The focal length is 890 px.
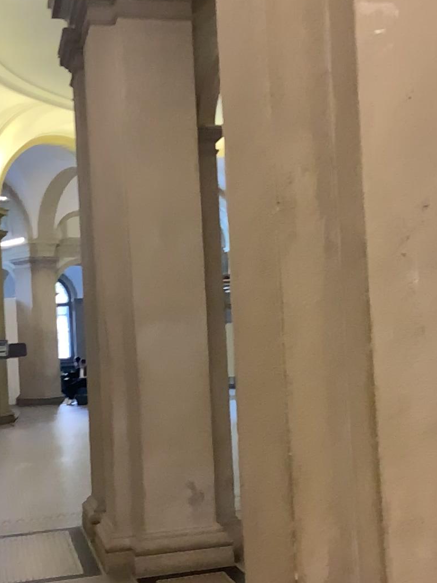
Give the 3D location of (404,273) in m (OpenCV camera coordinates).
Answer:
(0.50, -0.05, 2.38)

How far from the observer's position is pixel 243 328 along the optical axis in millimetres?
2700

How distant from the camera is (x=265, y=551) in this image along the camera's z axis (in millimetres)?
2715

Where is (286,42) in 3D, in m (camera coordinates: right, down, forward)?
(0.19, -0.71, 2.54)

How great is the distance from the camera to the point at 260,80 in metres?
2.57

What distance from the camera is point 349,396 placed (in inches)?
95.9

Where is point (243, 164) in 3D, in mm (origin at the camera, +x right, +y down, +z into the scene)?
(77, -376, 2652)

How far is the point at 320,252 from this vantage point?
2.52 metres

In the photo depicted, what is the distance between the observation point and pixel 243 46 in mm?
2586

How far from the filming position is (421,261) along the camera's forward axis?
2.40 metres

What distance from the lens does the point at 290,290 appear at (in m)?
2.56

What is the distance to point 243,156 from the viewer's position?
265cm
